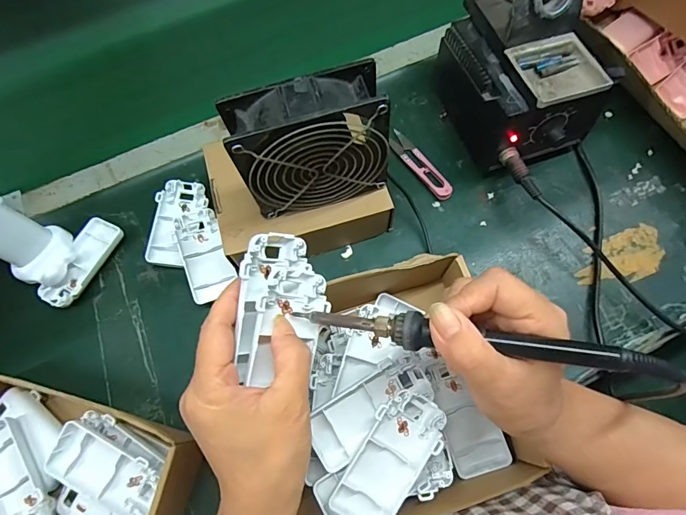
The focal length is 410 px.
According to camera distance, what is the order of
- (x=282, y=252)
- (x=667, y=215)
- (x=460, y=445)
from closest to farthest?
(x=282, y=252), (x=460, y=445), (x=667, y=215)

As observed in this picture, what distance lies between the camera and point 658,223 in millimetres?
424

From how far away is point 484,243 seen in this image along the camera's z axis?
0.427 meters

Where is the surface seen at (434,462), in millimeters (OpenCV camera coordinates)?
(70, 156, 314)

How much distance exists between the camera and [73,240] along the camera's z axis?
1.417 feet

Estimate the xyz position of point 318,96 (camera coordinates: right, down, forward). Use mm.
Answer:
(-17, -112, 288)

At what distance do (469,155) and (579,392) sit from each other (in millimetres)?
272

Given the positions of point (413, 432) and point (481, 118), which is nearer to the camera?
point (413, 432)

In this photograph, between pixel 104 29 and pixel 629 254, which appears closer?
pixel 629 254

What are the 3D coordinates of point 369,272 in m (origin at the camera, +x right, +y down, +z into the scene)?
(0.022, 0.013, 0.346)

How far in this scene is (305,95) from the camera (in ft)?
0.941

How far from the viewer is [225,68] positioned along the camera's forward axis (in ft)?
2.813

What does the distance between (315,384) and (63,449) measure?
21.6cm

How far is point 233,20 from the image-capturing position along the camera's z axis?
822mm

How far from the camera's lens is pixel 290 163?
0.316 meters

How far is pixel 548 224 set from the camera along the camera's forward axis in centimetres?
42.9

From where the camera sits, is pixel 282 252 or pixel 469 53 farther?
pixel 469 53

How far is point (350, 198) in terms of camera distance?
0.389 metres

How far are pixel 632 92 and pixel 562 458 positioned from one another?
0.429 meters

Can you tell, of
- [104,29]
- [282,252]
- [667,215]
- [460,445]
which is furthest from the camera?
[104,29]

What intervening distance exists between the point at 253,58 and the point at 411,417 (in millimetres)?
809

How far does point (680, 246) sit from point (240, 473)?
1.504ft

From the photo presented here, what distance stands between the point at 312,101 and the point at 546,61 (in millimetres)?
240
